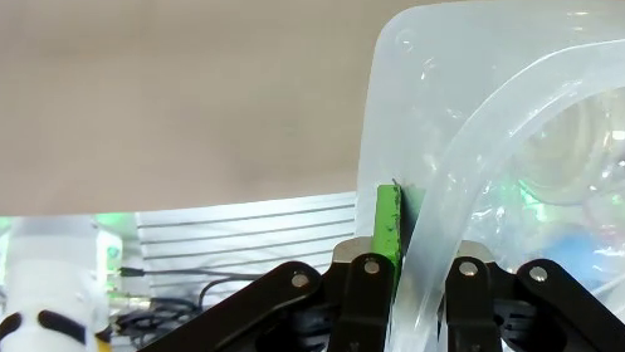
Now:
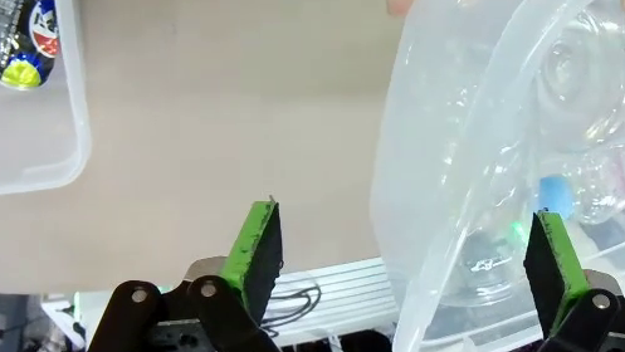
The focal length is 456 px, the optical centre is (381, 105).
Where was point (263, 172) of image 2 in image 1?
[246, 24]
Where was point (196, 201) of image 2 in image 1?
[157, 63]
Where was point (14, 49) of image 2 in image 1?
out of view
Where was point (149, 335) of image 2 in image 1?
on the gripper
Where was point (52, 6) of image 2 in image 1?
out of view
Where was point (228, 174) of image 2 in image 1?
[202, 20]
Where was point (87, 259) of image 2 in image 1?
[9, 156]
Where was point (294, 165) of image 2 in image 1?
[286, 19]
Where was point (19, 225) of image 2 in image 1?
out of view
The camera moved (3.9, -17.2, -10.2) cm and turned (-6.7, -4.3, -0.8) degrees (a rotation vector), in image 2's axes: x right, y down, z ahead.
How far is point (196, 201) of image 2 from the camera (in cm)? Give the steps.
Match in image 1: (157, 63)
Lens distortion: too large to triangulate
Depth by eye ≈ 43.3 cm
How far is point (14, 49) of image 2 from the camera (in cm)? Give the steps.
Match in image 1: out of view, so can't triangulate
Depth by eye ≈ 24.2 cm
